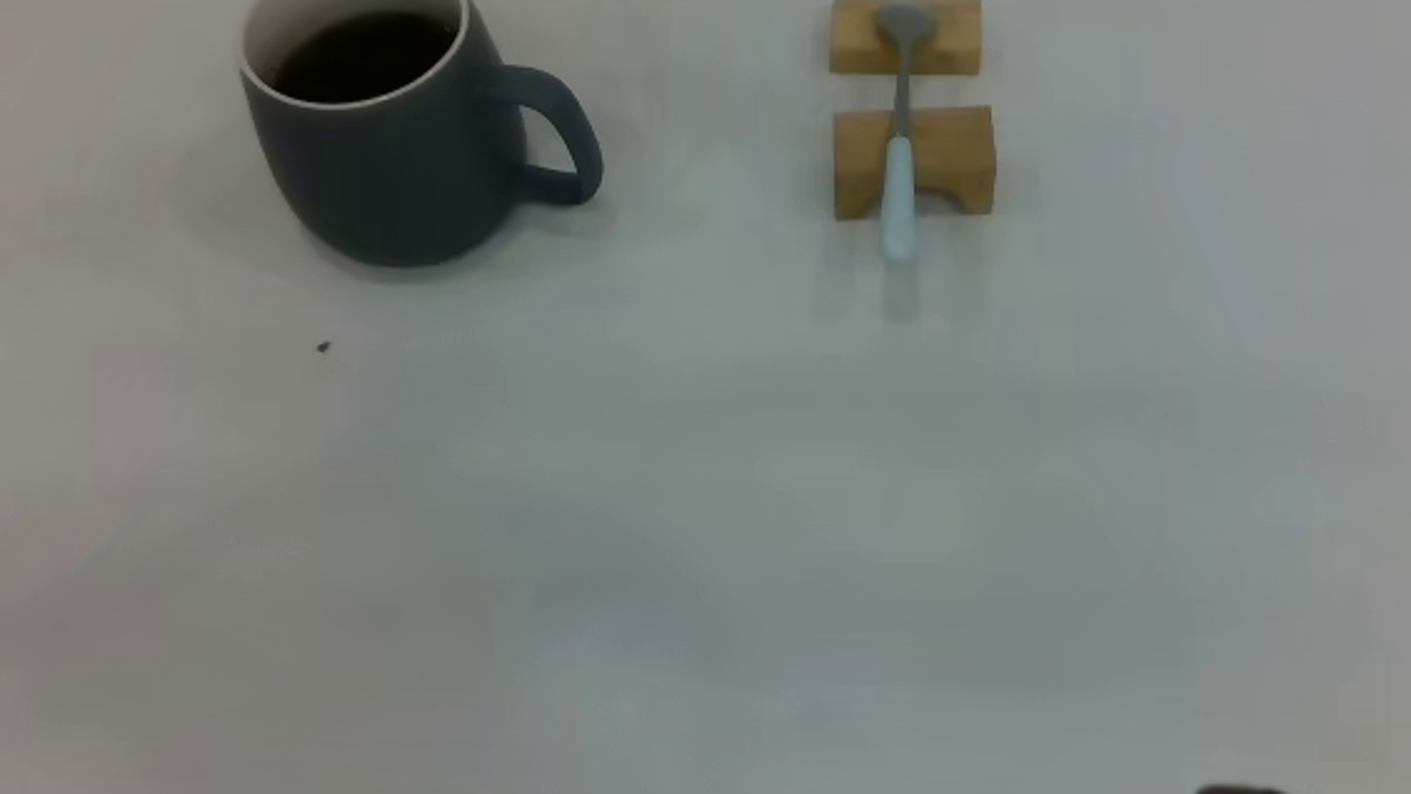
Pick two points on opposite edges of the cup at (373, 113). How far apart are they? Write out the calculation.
Real size ≈ 9.0 cm
Edges: (268, 159), (501, 58)
Size in the image = √((501 - 268)² + (159 - 58)²) = 254 px
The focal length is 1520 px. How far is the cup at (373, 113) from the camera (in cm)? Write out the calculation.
Distance from the camera = focal length × real size / size in the image = 1520 × 9.0 / 254 = 53.9 cm
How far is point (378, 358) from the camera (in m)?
0.558
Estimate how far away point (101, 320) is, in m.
0.569
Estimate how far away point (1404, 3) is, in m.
0.638
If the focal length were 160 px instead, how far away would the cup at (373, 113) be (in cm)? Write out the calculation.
Distance from the camera = focal length × real size / size in the image = 160 × 9.0 / 254 = 5.7 cm
